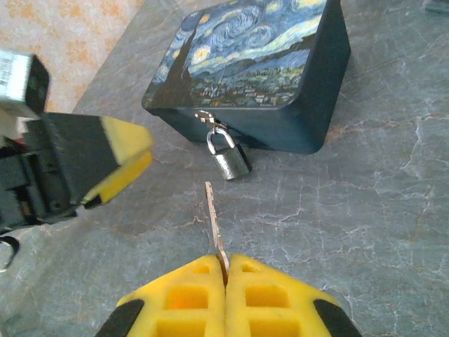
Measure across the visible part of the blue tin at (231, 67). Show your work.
True span ≈ 18.3 cm
Opposite edges: (162, 60), (342, 79)
Span in the image = sqrt((342 - 162)^2 + (79 - 60)^2) = 181 px
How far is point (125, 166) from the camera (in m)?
0.189
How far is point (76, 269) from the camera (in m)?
0.341
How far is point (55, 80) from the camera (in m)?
0.607
